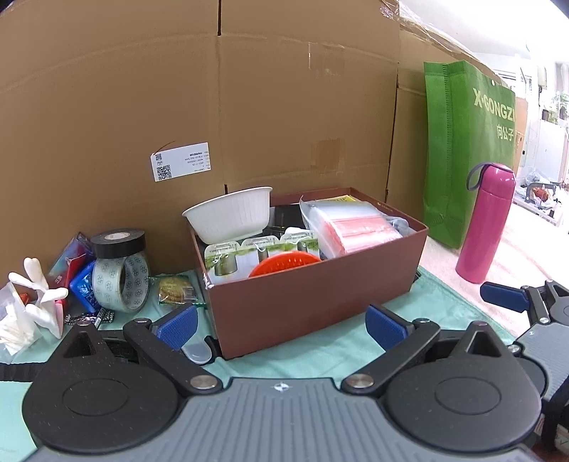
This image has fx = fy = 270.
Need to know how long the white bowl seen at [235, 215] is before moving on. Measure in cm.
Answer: 8.8
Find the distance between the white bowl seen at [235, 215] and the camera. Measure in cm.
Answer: 27.4
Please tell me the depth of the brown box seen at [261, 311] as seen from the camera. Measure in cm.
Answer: 24.0
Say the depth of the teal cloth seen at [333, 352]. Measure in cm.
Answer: 26.6
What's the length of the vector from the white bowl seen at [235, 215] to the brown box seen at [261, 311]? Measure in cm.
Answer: 10.2
